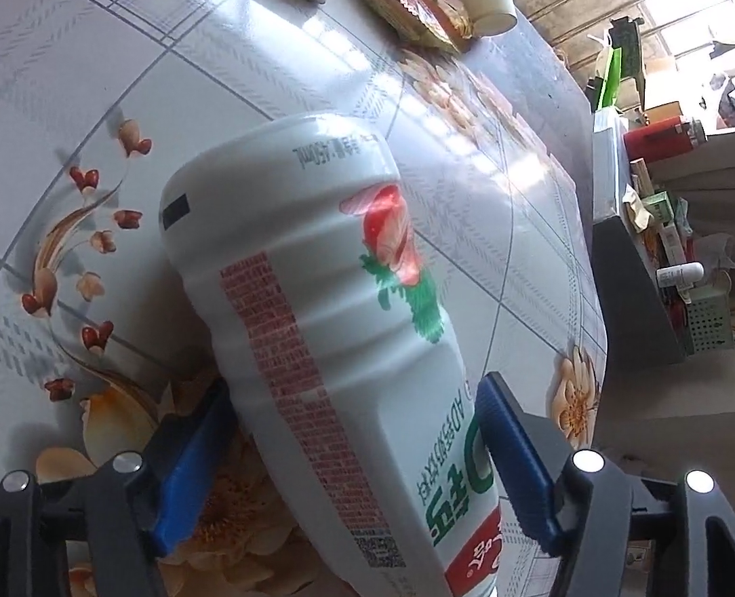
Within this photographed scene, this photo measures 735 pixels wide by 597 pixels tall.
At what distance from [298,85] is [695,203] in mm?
1089

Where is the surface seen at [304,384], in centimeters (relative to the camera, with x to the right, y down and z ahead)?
(-1.3, 1.8, 8.6)

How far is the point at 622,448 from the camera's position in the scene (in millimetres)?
1175

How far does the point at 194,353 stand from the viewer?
0.126m

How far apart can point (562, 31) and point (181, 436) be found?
6.812 ft

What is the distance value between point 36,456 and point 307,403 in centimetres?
8.9

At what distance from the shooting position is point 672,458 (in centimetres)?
109.4

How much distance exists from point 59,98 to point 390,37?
0.666 feet

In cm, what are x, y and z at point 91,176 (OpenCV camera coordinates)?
(-9.0, -3.9, 11.0)

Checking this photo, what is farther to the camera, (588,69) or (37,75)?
(588,69)

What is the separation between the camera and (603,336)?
315 millimetres

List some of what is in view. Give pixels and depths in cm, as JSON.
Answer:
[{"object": "white plastic bottle", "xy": [329, 334], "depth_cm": 8.4}, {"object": "orange wrapper", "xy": [412, 1], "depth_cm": 25.1}]

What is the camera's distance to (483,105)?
0.321 m

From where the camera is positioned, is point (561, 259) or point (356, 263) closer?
point (356, 263)

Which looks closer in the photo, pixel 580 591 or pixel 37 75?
pixel 580 591

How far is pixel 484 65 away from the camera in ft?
1.194

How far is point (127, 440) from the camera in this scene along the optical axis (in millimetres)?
107

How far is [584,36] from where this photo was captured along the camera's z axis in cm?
142.7
